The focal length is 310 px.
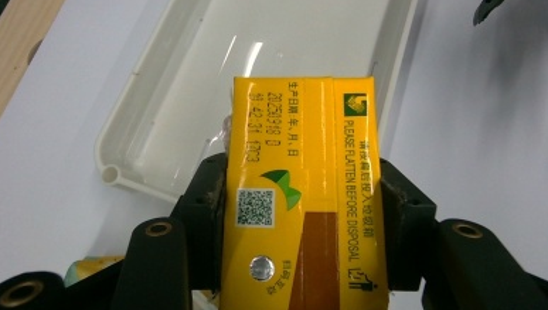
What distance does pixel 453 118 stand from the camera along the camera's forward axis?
0.871ft

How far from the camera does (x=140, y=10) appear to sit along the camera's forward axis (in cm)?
31.4

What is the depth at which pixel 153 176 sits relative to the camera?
0.860ft

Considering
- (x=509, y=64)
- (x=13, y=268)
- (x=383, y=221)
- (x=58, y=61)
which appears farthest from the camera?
(x=58, y=61)

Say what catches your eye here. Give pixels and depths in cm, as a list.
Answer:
- white tray (136,179): 24.4 cm

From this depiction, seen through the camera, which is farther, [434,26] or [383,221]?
[434,26]

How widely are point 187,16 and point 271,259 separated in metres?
0.286

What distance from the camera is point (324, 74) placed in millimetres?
282

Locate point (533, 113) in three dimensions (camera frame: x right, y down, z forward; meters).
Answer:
(0.219, -0.035, 0.263)

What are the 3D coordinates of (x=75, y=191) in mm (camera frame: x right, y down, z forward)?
(-175, 32, 264)

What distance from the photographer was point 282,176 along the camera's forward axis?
85 mm

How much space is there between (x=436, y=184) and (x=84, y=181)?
30.0 cm

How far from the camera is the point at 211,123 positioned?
273 mm

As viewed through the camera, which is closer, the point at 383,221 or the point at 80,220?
the point at 383,221

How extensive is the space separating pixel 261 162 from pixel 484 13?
217mm

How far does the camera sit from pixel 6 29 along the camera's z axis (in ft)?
1.124

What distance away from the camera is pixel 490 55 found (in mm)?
280
